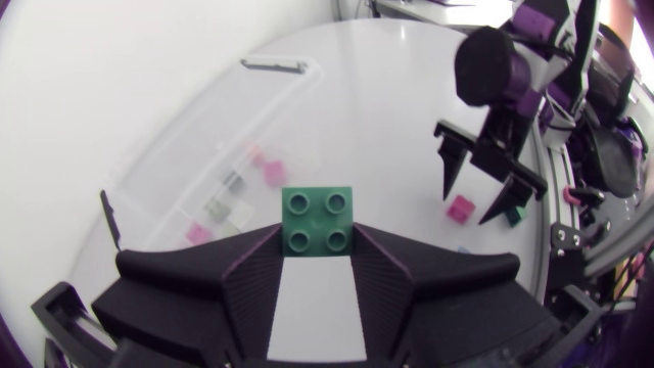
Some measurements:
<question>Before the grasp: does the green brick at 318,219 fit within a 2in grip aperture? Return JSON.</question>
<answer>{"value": true}</answer>
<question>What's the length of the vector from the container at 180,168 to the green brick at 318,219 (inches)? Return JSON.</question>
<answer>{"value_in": 11.7}</answer>
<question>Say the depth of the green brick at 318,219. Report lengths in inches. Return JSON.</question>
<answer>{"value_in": 3.7}</answer>
